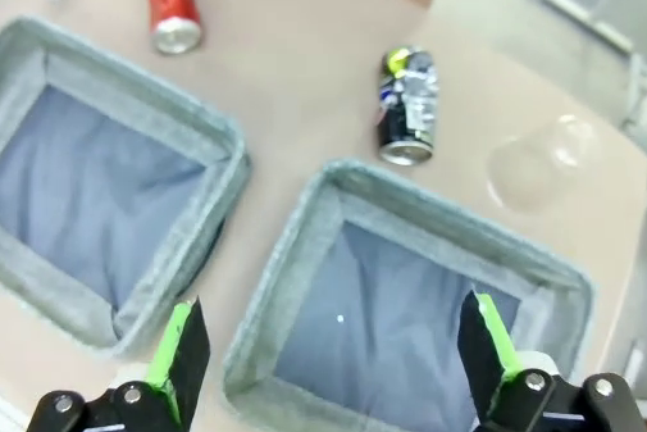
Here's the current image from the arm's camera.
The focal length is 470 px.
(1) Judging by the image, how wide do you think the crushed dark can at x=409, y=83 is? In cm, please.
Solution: 5.7
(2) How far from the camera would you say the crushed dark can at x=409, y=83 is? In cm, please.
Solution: 44.3
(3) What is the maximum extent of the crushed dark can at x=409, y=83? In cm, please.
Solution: 11.8
